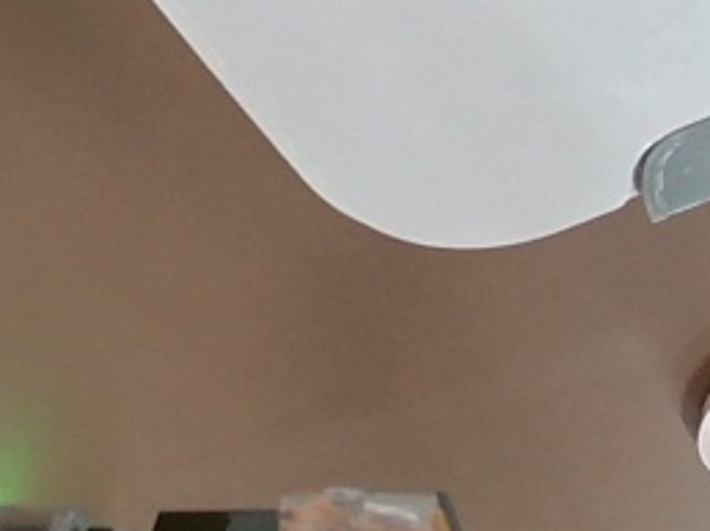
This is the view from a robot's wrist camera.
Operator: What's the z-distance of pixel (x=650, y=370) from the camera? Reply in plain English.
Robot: The estimated depth of pixel (x=650, y=370) from the camera is 25.7 in.
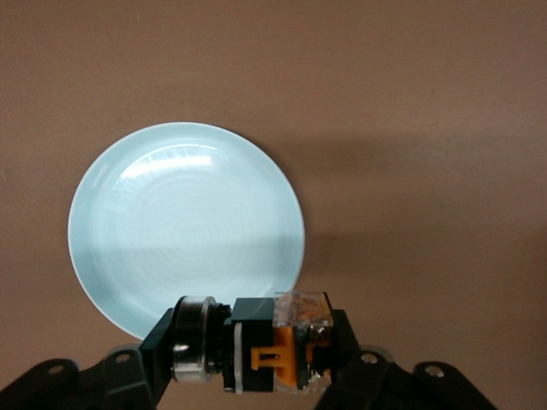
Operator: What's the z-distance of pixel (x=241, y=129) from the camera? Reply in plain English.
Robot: The estimated depth of pixel (x=241, y=129) from the camera is 10.6 in.
